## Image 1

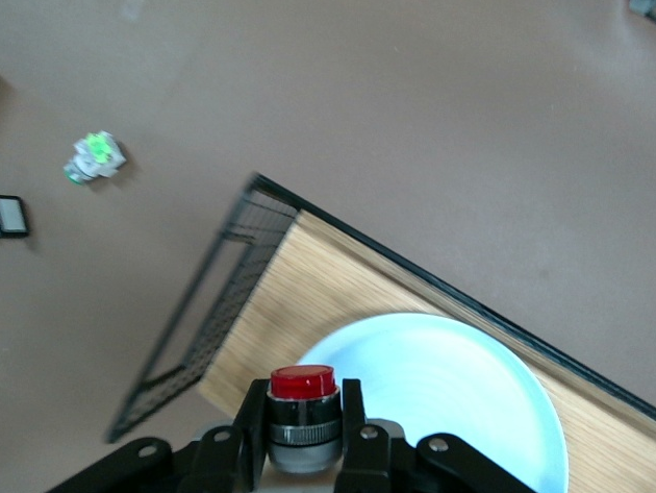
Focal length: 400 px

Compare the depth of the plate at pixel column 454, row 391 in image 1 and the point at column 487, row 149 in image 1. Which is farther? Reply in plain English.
Out of the plate at pixel column 454, row 391 in image 1 and the point at column 487, row 149 in image 1, the one further from the camera is the point at column 487, row 149 in image 1.
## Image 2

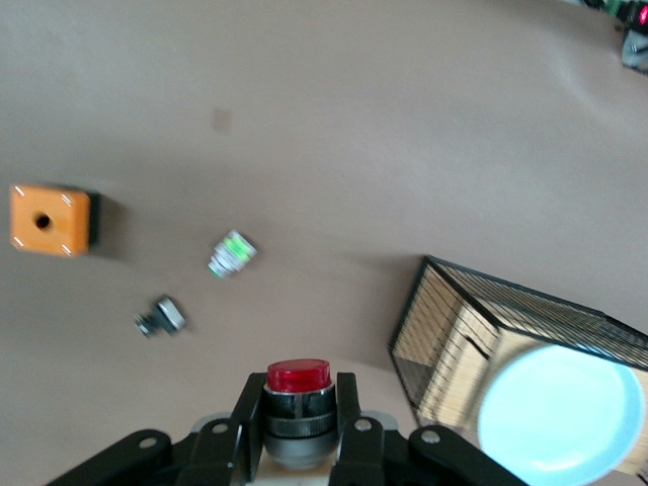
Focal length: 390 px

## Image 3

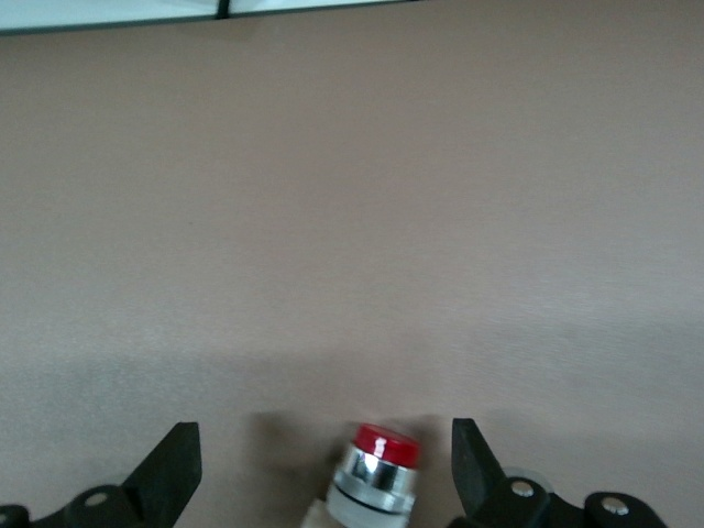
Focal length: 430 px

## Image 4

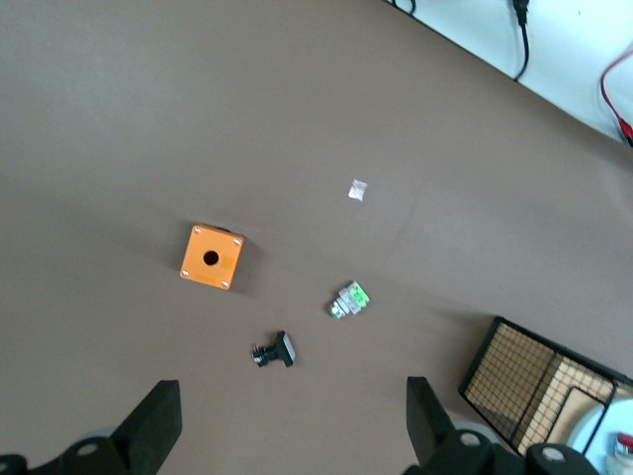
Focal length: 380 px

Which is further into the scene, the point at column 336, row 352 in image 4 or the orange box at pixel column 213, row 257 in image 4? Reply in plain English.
Of the point at column 336, row 352 in image 4 and the orange box at pixel column 213, row 257 in image 4, the one sitting further away is the point at column 336, row 352 in image 4.
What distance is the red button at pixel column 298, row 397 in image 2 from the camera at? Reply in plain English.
From the lens, the red button at pixel column 298, row 397 in image 2 is about 13.3 centimeters away.
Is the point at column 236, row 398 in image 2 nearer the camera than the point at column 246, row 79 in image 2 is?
No
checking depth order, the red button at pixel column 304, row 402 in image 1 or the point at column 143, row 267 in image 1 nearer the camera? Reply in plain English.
Between the red button at pixel column 304, row 402 in image 1 and the point at column 143, row 267 in image 1, the one more in the foreground is the red button at pixel column 304, row 402 in image 1.
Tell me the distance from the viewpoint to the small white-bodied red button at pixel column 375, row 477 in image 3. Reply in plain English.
The distance from the camera to the small white-bodied red button at pixel column 375, row 477 in image 3 is 14.3 centimeters.
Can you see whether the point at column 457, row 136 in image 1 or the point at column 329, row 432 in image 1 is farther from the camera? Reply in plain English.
Of the point at column 457, row 136 in image 1 and the point at column 329, row 432 in image 1, the one with the larger depth is the point at column 457, row 136 in image 1.
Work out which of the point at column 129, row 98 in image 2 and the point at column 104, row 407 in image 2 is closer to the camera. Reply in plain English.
Of the point at column 129, row 98 in image 2 and the point at column 104, row 407 in image 2, the camera is closer to the point at column 129, row 98 in image 2.
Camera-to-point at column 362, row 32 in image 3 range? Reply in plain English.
The point at column 362, row 32 in image 3 has a depth from the camera of 20.3 centimeters.
